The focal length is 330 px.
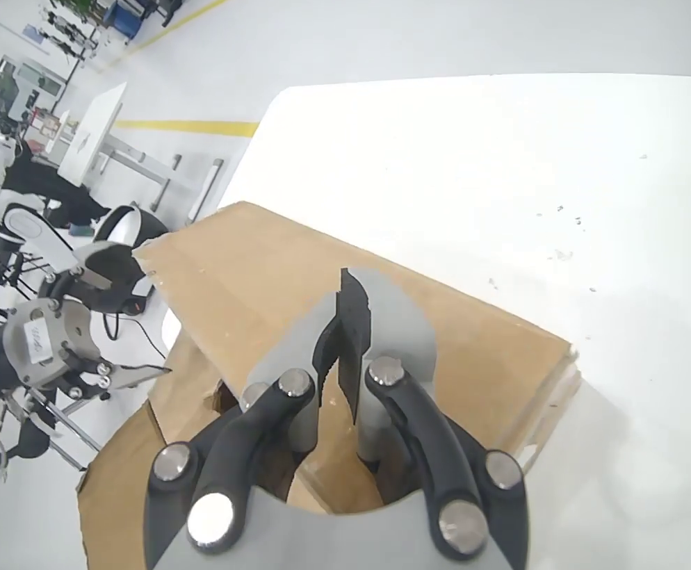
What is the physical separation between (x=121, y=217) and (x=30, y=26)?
584.7cm

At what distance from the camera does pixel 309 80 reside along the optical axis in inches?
70.35

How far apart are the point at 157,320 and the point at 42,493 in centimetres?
183.5

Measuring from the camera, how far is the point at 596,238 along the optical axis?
284 millimetres

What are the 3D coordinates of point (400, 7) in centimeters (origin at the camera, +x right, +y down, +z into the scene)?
(25.0, -129.2, 151.7)

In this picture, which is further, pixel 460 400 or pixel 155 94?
pixel 155 94

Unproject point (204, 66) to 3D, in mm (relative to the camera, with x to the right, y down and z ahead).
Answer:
(-1247, -1905, 2861)

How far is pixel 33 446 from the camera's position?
1.462 m

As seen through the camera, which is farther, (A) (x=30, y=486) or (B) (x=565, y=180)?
(A) (x=30, y=486)

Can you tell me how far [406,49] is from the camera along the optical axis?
4.636 feet

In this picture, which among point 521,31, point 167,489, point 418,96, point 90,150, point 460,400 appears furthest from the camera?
point 90,150

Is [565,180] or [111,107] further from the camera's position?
[111,107]

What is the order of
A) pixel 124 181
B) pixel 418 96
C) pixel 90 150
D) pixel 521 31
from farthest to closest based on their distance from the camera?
pixel 124 181 → pixel 90 150 → pixel 521 31 → pixel 418 96

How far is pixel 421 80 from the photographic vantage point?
0.461 meters

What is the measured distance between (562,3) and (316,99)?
1065 mm

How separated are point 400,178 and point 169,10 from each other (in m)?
5.598

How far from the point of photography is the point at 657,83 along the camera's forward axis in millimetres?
283

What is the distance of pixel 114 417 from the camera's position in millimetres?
1964

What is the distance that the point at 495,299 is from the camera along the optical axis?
32.1cm

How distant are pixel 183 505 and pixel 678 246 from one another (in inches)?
13.91

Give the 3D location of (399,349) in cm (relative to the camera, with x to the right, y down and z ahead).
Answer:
(1.4, 1.8, 9.2)

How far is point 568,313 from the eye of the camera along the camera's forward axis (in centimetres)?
28.0

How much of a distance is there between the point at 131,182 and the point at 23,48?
4634 mm
